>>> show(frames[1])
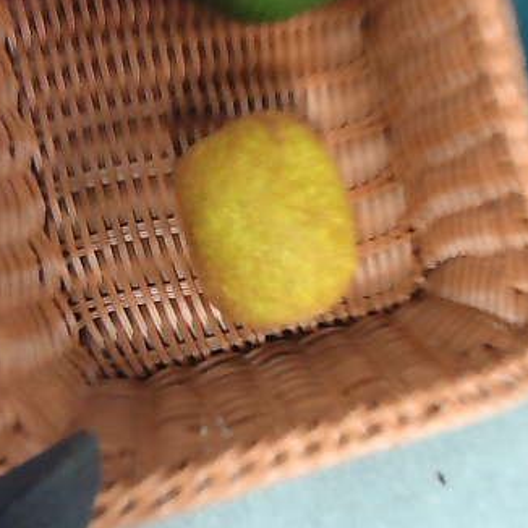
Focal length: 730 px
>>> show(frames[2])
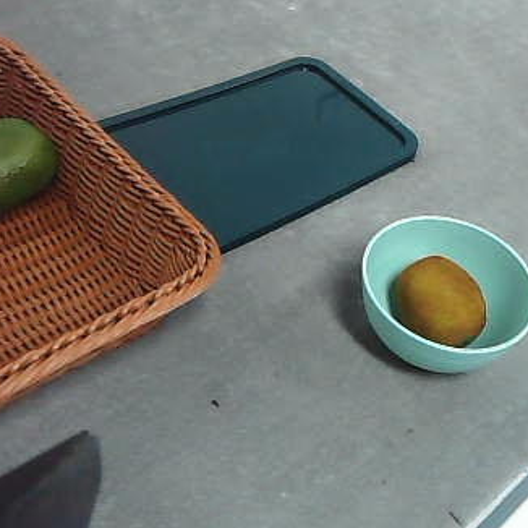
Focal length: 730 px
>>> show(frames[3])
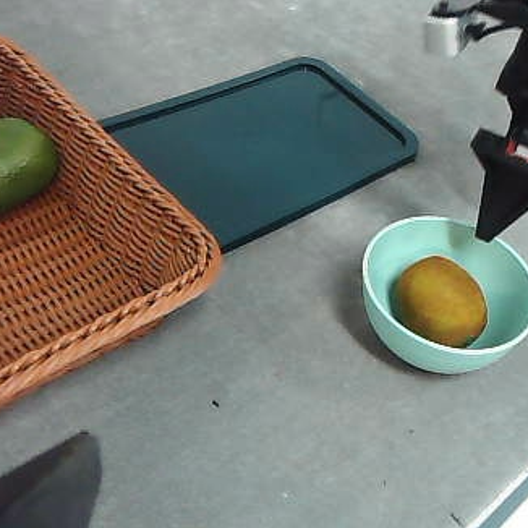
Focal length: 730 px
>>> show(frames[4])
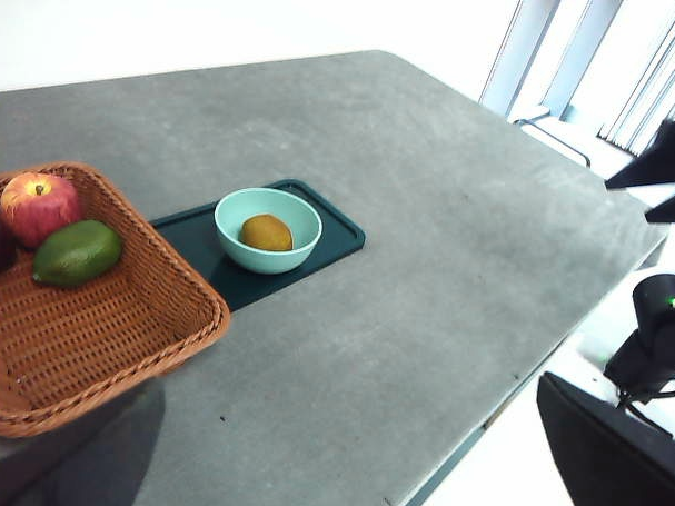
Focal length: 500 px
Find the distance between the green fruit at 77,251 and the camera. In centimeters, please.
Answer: 46.8
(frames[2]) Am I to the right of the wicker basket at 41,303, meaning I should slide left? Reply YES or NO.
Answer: YES
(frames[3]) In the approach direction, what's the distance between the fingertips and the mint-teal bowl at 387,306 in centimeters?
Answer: 36.7
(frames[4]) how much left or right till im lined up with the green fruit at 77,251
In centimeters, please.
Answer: left by 25.5
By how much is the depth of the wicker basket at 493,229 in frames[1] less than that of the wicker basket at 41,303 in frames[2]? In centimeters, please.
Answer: 20.2
